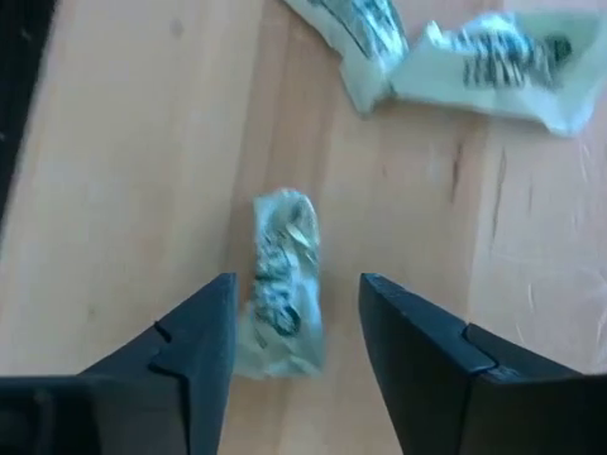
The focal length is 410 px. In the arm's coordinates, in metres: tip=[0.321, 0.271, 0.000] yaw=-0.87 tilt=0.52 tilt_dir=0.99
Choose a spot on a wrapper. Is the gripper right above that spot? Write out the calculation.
Wrapper: pixel (280, 333)
Going straight down, the gripper lands at: (308, 294)
Gap right in the image ≈ -0.007 m
Gap up in the image ≈ -0.010 m
Image right, in the arm's axes = (cos(yaw), sin(yaw)) = (cos(-0.87), sin(-0.87)) = (0.645, -0.764)
Image up, in the arm's axes = (-sin(yaw), cos(yaw)) = (0.764, 0.645)
Move = gap right × image right + gap up × image up = -0.007 × (0.645, -0.764) + (-0.010) × (0.764, 0.645) = (-0.012, -0.001) m
New position = tip + move = (0.321, 0.271) + (-0.012, -0.001) = (0.309, 0.270) m
Distance to move = √((-0.012)² + (-0.001)²) = 0.012 m
Lined up (within 0.02 m)? 0.012 < 0.02, so yes
